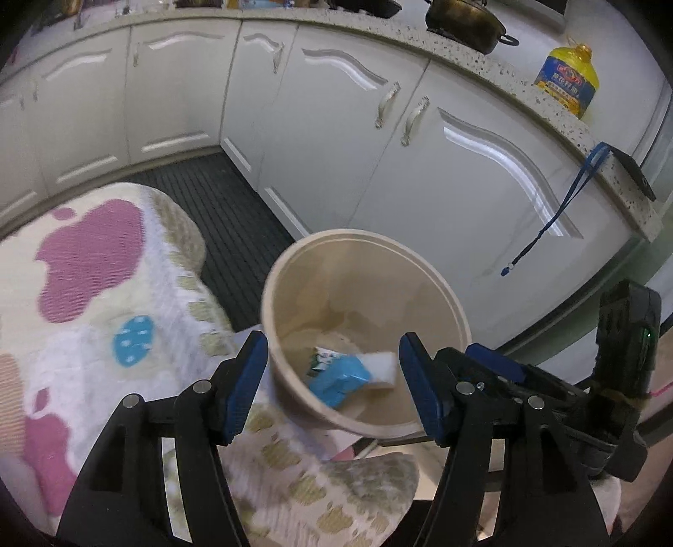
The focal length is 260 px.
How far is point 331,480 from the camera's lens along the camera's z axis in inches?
4.70

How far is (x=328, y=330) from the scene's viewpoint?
1.694 ft

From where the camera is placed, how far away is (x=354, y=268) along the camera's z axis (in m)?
0.400

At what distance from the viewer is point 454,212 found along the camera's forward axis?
1.379 ft

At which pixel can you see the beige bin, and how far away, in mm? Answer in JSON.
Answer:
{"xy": [458, 311], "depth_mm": 332}

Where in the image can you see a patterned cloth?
[100, 303]

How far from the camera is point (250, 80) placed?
73.3 cm

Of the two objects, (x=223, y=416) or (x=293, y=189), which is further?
(x=293, y=189)

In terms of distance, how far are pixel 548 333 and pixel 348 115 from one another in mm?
630

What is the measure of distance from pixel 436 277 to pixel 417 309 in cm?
6.2

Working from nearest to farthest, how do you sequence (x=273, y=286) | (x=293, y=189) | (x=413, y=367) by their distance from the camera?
(x=413, y=367) → (x=273, y=286) → (x=293, y=189)

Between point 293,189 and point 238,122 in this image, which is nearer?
point 293,189

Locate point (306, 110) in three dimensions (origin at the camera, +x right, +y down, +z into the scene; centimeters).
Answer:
(-7.1, -44.4, 59.4)

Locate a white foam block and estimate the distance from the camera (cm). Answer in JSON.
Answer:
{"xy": [380, 370], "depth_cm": 41.7}

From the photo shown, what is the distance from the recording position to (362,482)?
175 mm

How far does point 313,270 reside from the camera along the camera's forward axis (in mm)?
366

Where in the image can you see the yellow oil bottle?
(567, 80)

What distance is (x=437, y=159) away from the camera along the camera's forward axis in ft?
1.329

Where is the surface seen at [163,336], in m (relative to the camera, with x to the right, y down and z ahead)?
(-0.106, 0.038, 0.134)

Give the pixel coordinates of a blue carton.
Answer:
(338, 376)

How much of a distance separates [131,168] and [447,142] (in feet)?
4.130

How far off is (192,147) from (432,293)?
1.237m
